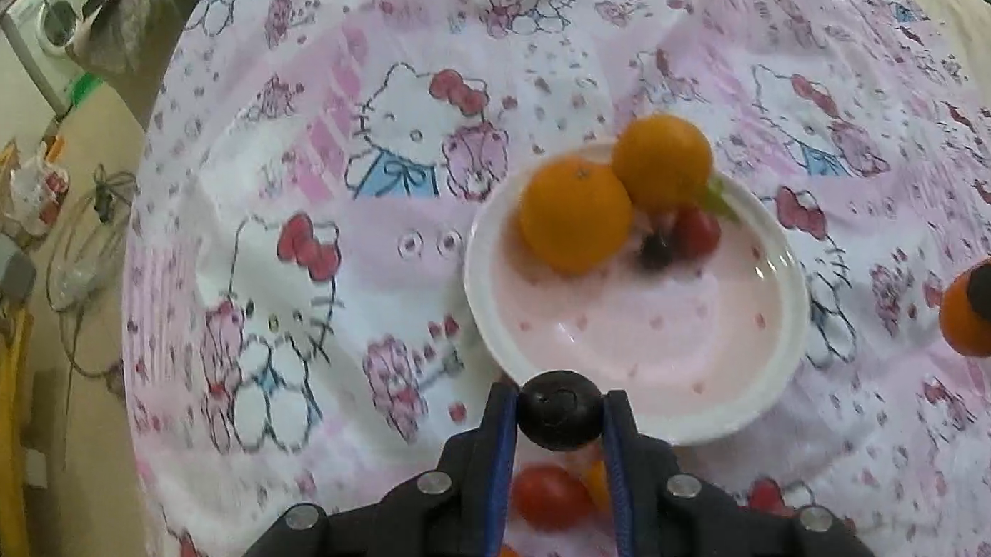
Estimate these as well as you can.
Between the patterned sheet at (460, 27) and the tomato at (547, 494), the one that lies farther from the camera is the patterned sheet.
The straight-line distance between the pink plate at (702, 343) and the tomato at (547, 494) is 0.122 m.
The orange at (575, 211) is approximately 0.061 m in width.
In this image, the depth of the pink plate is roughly 0.242 m.
